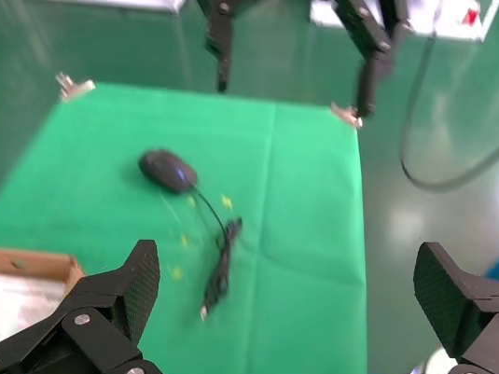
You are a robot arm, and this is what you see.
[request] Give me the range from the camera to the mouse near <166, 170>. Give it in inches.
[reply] It's 25in away.
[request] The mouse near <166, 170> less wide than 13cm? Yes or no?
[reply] Yes
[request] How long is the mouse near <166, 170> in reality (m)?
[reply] I'd guess 0.10m.
